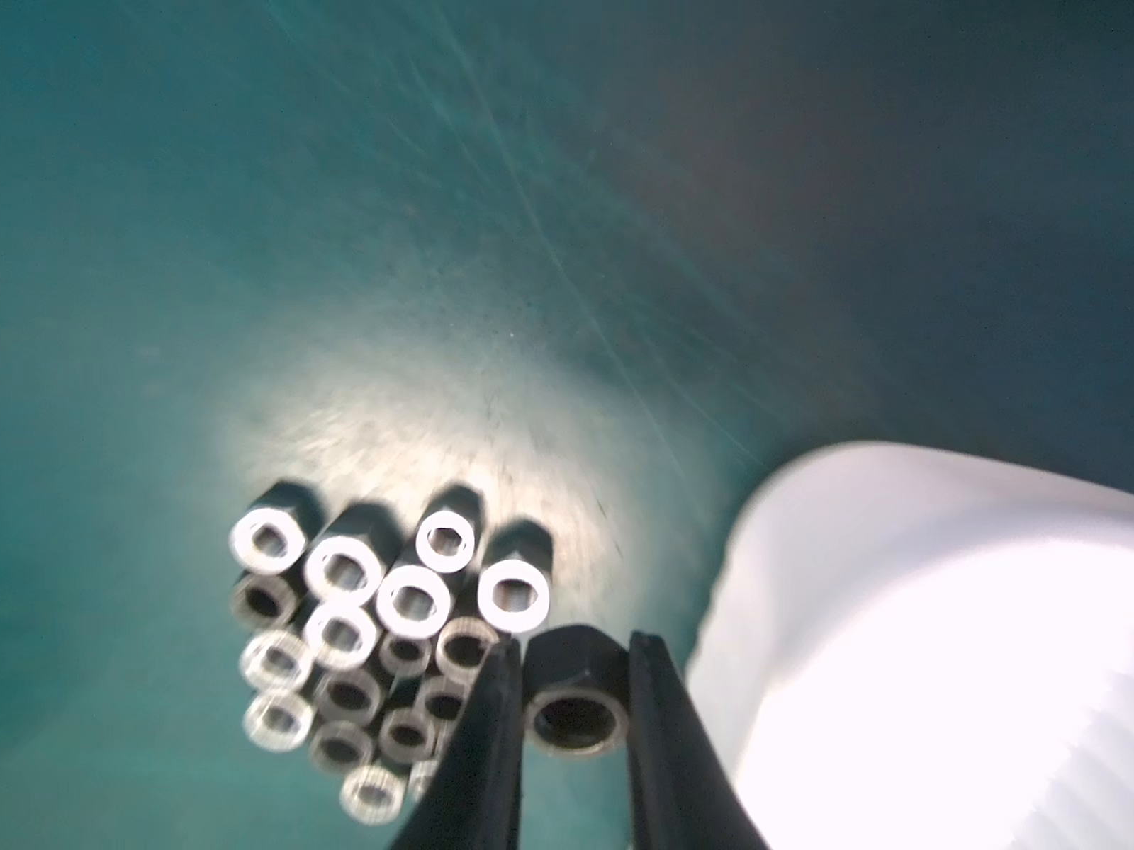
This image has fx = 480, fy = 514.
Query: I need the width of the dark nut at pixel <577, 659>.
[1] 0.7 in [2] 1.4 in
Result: 1
